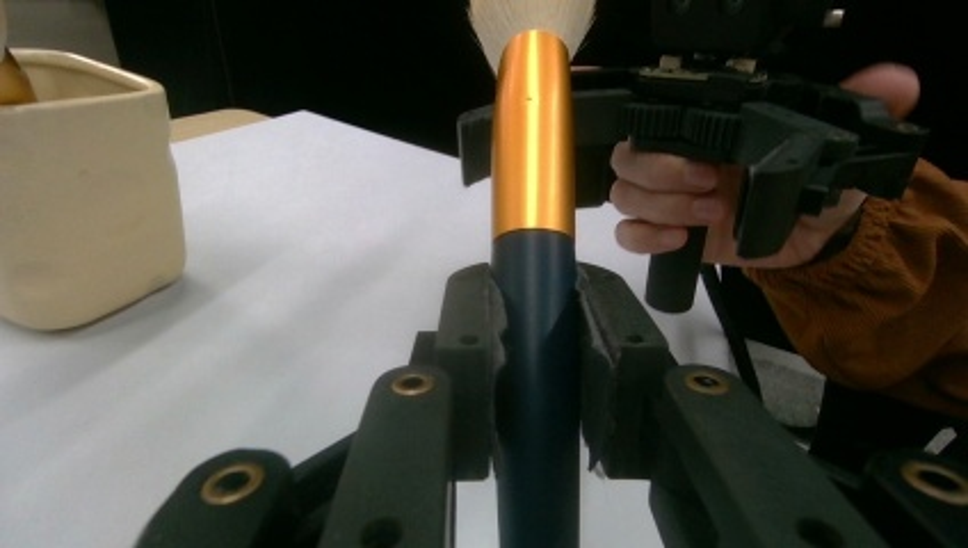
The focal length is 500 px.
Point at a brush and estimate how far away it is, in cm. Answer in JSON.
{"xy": [528, 30], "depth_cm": 10.0}
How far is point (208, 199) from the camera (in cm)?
37.1
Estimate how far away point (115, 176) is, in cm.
22.0
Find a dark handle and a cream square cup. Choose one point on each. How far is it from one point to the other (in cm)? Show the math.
Dark handle: pixel (674, 268), depth: about 23.4 cm
Cream square cup: pixel (92, 231), depth: about 22.0 cm
Gap in the image plane: about 26.7 cm
Depth gap = 23.4 - 22.0 = 1.4 cm
Straight-line distance = sqrt(gap in the image plane^2 + depth gap^2) = sqrt(26.7^2 + 1.4^2) = 26.7 cm
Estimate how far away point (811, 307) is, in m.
0.254
